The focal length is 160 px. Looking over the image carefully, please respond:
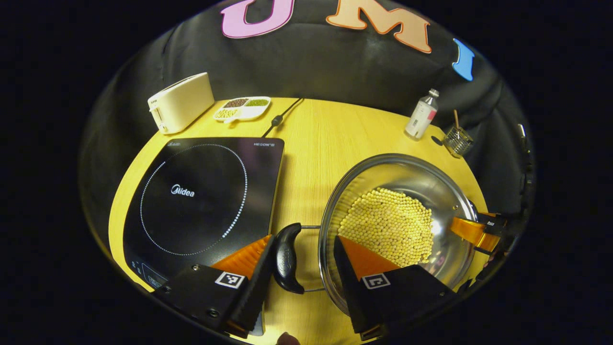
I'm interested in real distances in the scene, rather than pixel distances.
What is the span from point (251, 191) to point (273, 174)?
3.8cm

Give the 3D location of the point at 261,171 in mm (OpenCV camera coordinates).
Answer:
(-59, -7, 191)

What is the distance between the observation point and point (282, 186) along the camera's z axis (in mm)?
232

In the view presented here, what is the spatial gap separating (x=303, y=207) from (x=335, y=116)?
0.30 m

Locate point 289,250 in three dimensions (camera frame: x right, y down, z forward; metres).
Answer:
(-0.015, 0.072, 0.116)

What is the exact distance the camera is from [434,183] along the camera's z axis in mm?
180

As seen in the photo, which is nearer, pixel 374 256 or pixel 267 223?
pixel 374 256

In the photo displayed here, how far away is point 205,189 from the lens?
164 millimetres

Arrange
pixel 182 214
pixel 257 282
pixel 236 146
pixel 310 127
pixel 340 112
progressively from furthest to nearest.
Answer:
pixel 340 112 → pixel 310 127 → pixel 236 146 → pixel 182 214 → pixel 257 282

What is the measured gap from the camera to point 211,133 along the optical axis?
312 mm

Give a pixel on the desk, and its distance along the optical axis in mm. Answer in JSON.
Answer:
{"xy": [321, 143], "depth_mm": 303}

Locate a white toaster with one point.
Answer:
(181, 101)

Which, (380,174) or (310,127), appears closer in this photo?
(380,174)

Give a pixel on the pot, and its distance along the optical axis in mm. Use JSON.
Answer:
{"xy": [400, 218], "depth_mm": 188}

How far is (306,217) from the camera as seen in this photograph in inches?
7.94

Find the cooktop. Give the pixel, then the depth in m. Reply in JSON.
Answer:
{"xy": [201, 196], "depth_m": 0.157}

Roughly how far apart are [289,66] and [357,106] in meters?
0.26

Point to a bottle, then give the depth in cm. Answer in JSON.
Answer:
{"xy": [421, 115], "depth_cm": 28.8}

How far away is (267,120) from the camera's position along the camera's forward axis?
1.143 ft

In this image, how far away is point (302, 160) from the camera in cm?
27.0

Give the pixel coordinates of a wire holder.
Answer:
[457, 141]

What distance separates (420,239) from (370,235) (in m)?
0.09

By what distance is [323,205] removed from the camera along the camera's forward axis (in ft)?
0.71
